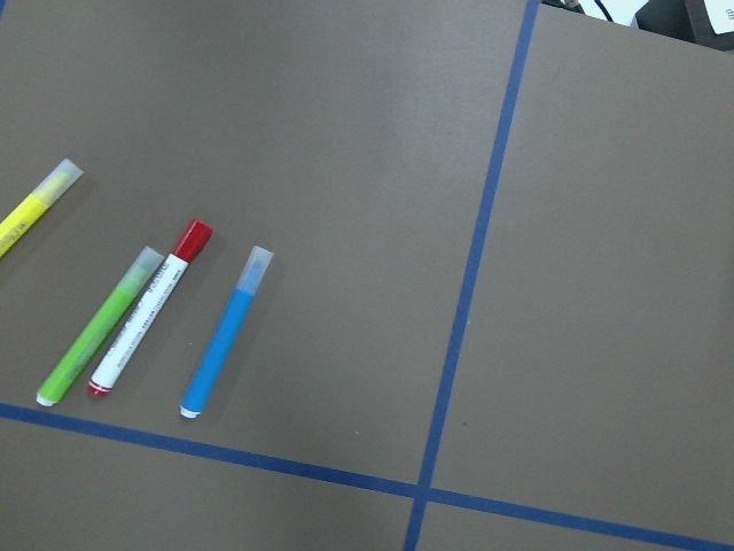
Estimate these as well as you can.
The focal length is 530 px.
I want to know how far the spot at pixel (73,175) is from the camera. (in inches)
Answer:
~15.6 inches
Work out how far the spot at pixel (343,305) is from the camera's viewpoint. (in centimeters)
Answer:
~40.7 centimeters
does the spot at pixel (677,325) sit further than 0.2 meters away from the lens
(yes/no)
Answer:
Yes
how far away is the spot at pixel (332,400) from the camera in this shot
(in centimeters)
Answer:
~40.2 centimeters
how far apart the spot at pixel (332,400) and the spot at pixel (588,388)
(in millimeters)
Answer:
~203 millimeters
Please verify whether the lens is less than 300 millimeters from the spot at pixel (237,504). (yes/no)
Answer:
No
